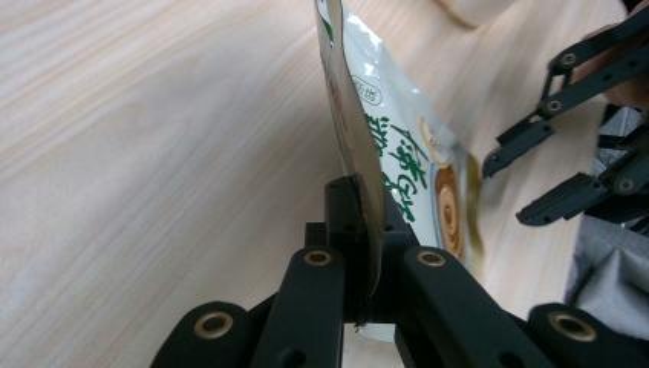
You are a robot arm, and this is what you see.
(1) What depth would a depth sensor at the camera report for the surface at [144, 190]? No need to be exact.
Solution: 15cm.
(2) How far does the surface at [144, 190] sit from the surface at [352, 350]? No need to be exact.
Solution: 12cm.
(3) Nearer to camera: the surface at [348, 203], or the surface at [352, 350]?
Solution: The surface at [348, 203].
